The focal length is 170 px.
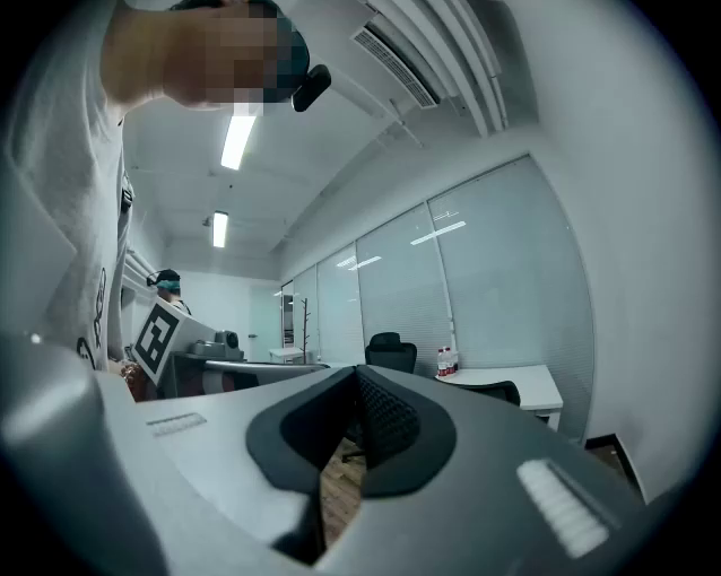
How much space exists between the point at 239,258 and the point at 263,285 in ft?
3.101

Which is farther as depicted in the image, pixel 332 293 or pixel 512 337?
pixel 332 293

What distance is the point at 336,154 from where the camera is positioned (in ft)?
6.084

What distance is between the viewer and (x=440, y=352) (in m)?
1.080

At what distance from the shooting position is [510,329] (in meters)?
0.961

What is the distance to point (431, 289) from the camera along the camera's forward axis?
1.466 metres

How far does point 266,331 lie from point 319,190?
352.3cm

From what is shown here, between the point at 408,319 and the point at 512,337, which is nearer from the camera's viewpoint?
the point at 512,337

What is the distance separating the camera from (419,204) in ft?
5.184

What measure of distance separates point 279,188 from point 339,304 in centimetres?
202.8

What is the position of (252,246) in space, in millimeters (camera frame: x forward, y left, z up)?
(3783, 2681, 1022)

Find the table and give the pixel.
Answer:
(533,386)

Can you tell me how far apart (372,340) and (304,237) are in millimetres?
2766

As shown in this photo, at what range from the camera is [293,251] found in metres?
3.840

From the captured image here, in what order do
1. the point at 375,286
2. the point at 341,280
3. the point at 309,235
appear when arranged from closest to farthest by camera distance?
the point at 375,286 < the point at 341,280 < the point at 309,235

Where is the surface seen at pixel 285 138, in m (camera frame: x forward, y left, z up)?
(1.521, 0.881, 1.751)

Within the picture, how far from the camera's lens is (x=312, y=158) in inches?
73.88

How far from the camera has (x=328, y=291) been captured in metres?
2.693
